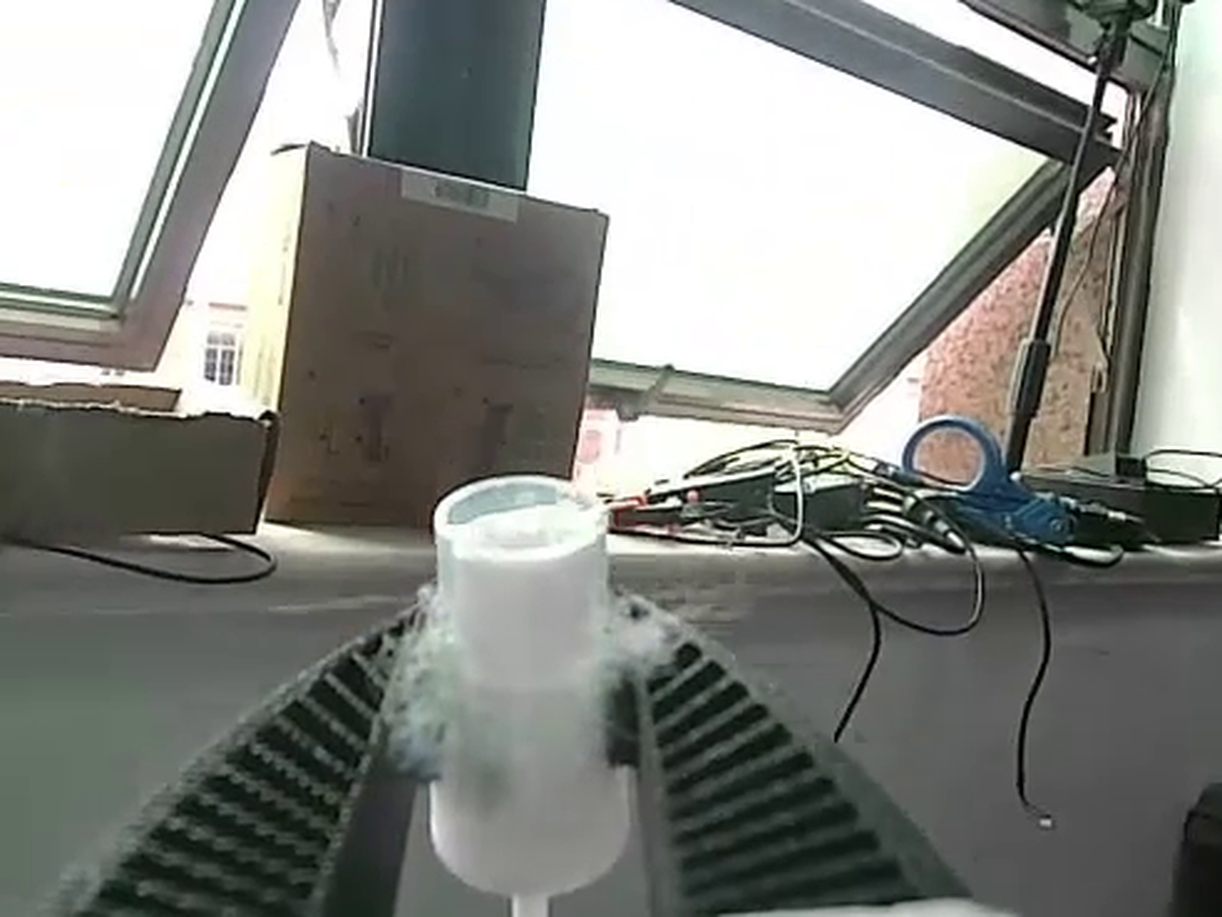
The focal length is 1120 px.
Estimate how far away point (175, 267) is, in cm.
105.2
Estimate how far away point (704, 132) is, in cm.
132.5
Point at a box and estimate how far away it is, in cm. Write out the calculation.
Location: (423, 304)
Edges: (247, 327), (587, 369)
Size in the image = √((587 - 247)² + (369 - 327)²) = 343 px
Actual size ≈ 21.2 cm
Depth = focal length × actual size / size in the image = 1120 × 21.2 / 343 = 69.2 cm
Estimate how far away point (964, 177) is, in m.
1.591
